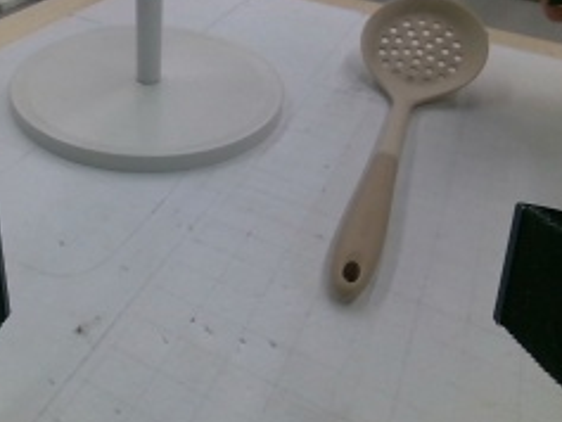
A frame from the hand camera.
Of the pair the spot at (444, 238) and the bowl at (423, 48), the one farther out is the bowl at (423, 48).
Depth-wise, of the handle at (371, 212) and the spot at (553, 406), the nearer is the spot at (553, 406).
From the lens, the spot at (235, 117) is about 36.9 centimetres away.
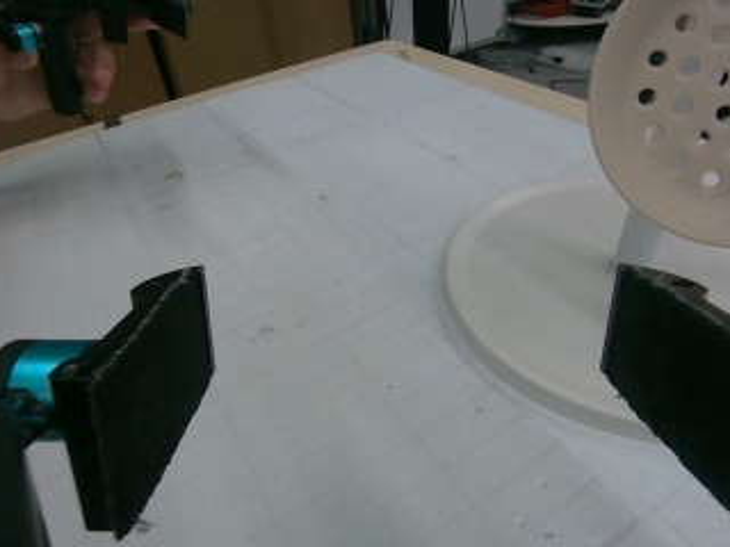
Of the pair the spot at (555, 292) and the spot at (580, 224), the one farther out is the spot at (580, 224).
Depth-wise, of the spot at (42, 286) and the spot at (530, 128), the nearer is the spot at (42, 286).
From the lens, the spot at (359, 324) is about 28.4 centimetres away.
